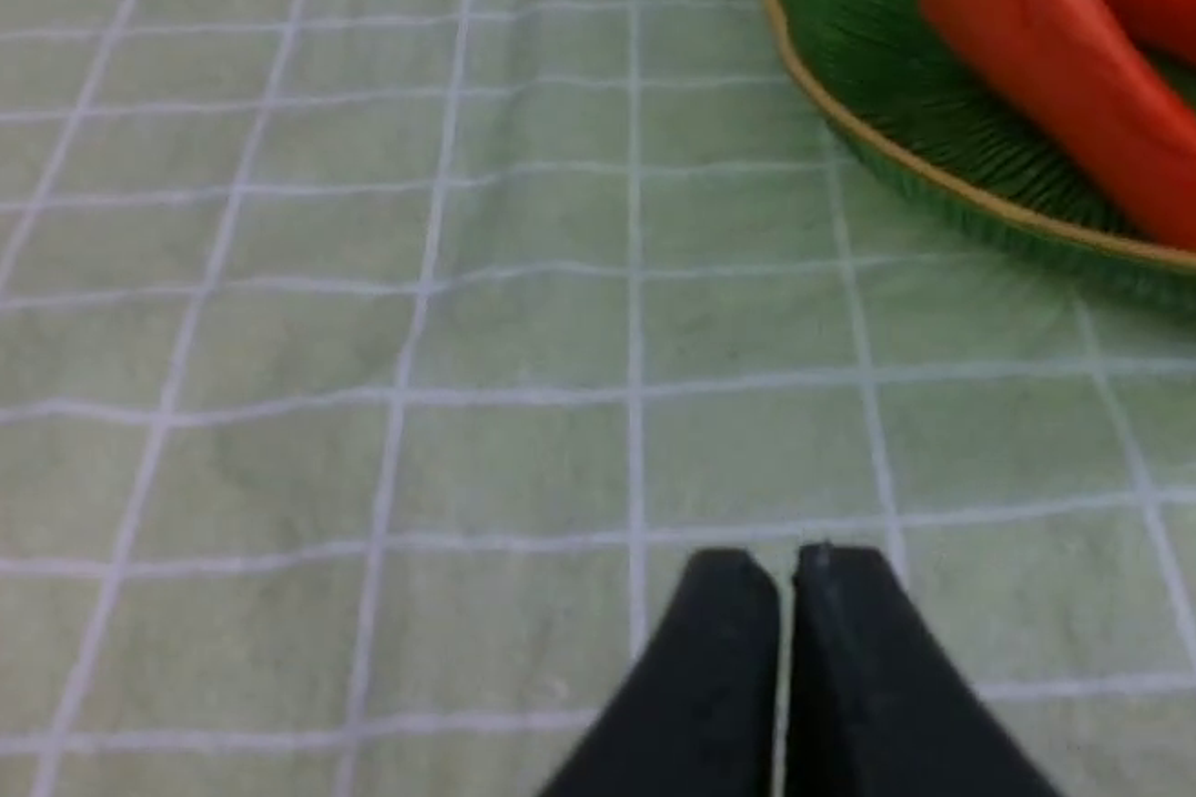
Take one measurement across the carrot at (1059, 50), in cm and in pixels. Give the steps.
Real size ≈ 3.2 cm
Edges: (1002, 99), (1109, 8)
Size in the image = sqrt((1109 - 1002)^2 + (99 - 8)^2) = 140 px
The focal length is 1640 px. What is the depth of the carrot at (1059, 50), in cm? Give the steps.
Distance = focal length * real size / size in the image = 1640 * 3.2 / 140 = 37.5 cm
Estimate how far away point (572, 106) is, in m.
0.423
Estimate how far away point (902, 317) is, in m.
0.355
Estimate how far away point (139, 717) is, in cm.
28.0
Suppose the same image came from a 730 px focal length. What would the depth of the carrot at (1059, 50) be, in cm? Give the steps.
Distance = focal length * real size / size in the image = 730 * 3.2 / 140 = 16.7 cm
